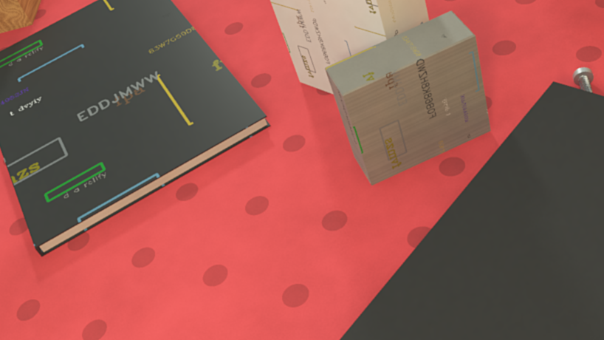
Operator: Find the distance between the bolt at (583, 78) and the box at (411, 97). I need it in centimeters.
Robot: 11.2 centimetres
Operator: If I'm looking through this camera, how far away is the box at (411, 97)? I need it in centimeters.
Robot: 45.0 centimetres
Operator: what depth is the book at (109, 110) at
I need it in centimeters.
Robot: 59.0 centimetres
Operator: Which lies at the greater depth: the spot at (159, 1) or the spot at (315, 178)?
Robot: the spot at (159, 1)
